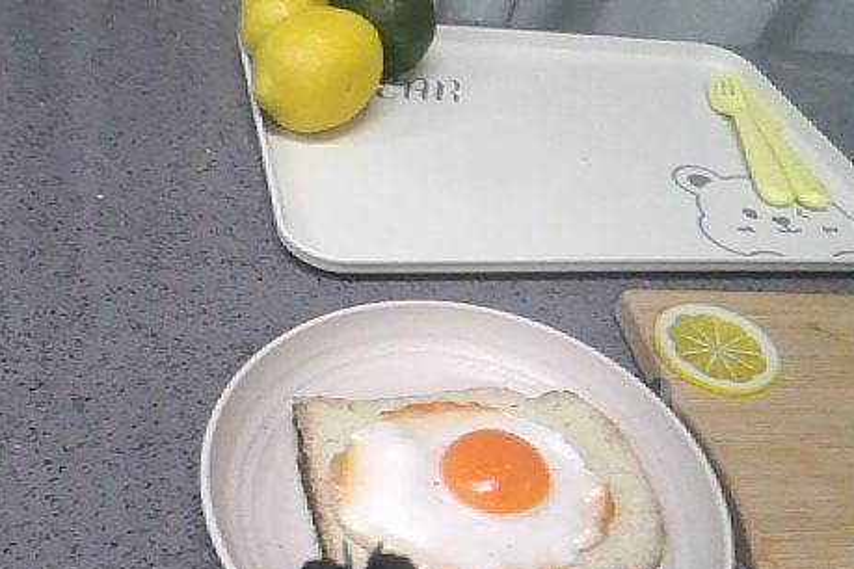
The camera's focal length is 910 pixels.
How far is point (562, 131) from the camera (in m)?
0.59
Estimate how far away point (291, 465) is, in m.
0.36
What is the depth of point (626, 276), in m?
0.49
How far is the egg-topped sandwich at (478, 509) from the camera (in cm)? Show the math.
Actual size ≈ 13.5 cm
Edges: (314, 517), (657, 502)
Apparent size = √((657 - 314)² + (517 - 502)²) = 343 px
Distance from the camera = focal length × actual size / apparent size = 910 × 13.5 / 343 = 35.8 cm
